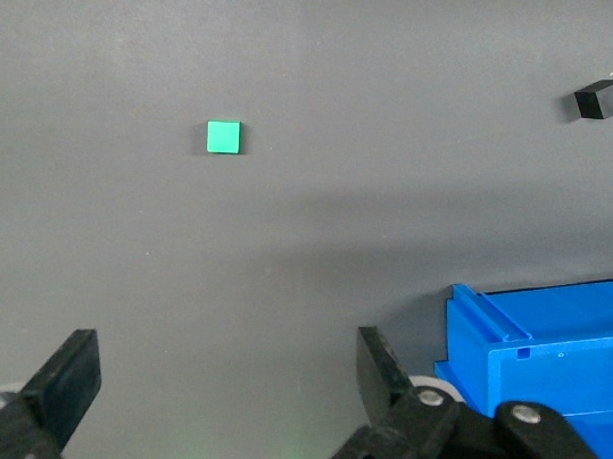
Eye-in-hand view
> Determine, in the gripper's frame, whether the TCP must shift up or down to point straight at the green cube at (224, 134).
up
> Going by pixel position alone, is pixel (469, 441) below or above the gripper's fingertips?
below
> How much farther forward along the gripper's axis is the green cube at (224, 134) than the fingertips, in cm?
around 37.5 centimeters
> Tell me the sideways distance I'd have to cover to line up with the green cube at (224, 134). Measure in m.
left: 0.029 meters
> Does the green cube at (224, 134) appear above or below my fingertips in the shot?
above
